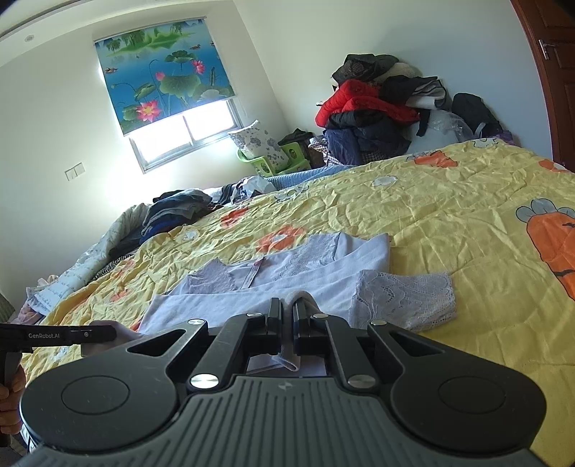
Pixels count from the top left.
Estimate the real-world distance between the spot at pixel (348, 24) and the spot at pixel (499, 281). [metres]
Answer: 2.34 metres
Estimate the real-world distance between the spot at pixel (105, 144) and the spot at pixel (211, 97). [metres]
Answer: 1.11 metres
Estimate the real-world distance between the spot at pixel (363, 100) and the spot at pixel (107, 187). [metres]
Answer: 2.00 metres
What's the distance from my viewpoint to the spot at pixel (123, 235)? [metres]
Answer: 1.15 metres
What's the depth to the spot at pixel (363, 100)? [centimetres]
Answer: 133 centimetres
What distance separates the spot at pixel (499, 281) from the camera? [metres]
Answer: 0.19 metres
